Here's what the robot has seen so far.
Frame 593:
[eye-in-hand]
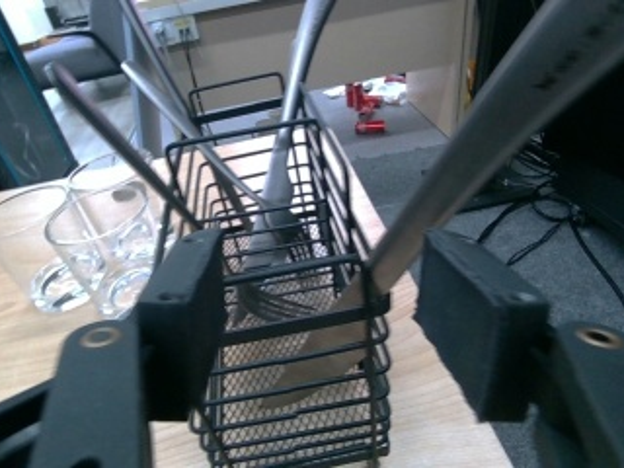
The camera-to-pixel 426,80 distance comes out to 7 feet.
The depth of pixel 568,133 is 4 feet.
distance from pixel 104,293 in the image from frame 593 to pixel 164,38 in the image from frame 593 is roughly 5 feet
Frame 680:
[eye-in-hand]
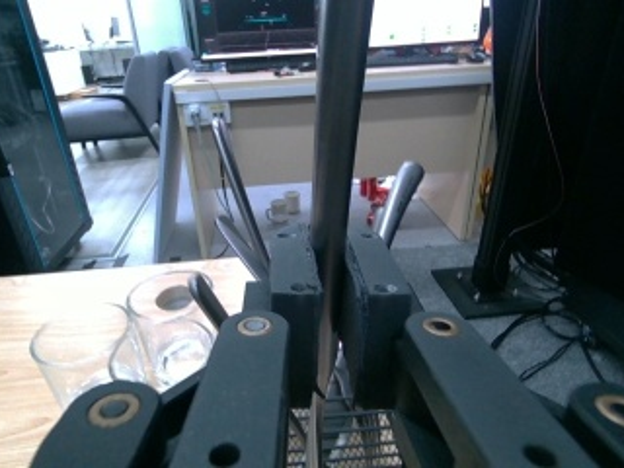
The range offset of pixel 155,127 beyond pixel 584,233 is 7 feet.
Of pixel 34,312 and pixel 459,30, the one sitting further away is pixel 459,30.
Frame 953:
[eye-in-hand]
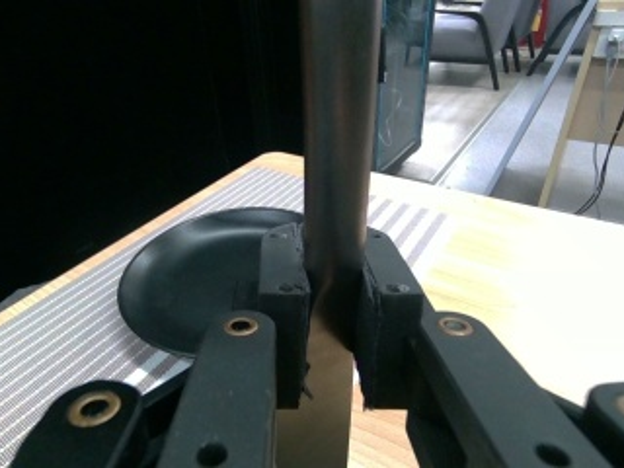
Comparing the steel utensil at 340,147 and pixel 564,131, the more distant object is pixel 564,131.
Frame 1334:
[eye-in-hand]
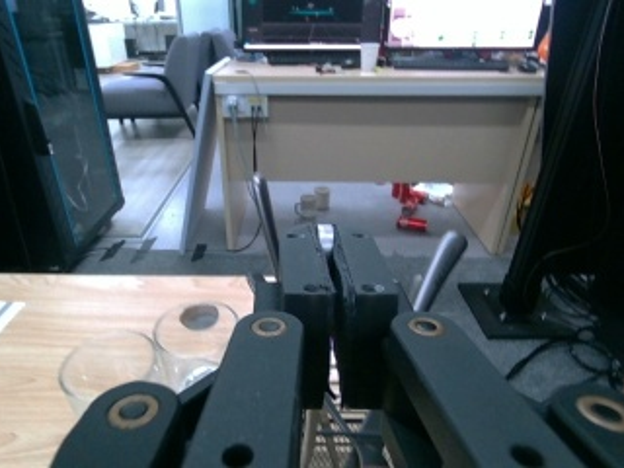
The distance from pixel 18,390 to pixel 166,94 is 10 feet.
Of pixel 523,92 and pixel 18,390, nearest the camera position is pixel 18,390.
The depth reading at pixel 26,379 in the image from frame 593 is 1 foot.
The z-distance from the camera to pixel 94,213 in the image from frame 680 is 8 feet.
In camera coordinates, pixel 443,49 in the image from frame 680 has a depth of 6 feet.
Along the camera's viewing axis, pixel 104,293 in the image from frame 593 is 1 foot out.
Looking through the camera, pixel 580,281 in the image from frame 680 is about 4 feet away.
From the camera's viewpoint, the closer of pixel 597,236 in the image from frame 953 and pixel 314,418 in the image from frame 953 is pixel 314,418 in the image from frame 953.
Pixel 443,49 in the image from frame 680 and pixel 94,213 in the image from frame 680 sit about 7 feet from each other.
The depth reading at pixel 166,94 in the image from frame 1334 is 10 feet.
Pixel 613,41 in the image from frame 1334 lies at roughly 4 feet from the camera.
